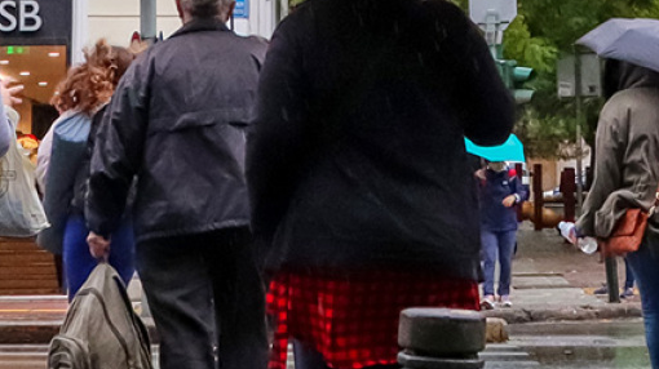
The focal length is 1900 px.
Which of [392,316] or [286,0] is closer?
[392,316]

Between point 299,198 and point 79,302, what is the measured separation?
276cm

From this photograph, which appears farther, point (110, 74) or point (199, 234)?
point (110, 74)

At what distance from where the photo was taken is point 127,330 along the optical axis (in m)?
7.10

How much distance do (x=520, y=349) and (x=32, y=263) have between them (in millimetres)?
6869

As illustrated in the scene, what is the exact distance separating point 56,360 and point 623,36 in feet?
11.7

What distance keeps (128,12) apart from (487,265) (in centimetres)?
502

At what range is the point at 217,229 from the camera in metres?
6.95

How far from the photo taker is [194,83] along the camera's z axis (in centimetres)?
708

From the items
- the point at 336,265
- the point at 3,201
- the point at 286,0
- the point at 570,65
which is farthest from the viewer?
the point at 286,0

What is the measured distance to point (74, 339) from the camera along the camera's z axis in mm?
6991

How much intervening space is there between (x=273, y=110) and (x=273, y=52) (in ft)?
0.52

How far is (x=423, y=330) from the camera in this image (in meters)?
4.01

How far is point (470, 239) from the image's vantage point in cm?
448

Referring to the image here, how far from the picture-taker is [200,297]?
23.2 ft

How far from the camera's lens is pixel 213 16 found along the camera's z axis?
23.8 ft

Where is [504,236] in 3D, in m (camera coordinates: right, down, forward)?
(1.72, 0.52, 18.62)

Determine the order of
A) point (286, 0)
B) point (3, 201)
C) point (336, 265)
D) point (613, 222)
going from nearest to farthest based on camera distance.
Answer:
point (336, 265) → point (3, 201) → point (613, 222) → point (286, 0)

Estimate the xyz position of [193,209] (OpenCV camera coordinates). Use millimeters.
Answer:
(-492, 91, 6919)

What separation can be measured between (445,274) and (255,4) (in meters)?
20.5

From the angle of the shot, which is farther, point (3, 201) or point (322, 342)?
point (3, 201)

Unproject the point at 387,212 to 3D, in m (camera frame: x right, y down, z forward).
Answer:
(0.13, 0.06, 4.37)

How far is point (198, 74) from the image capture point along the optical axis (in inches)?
279
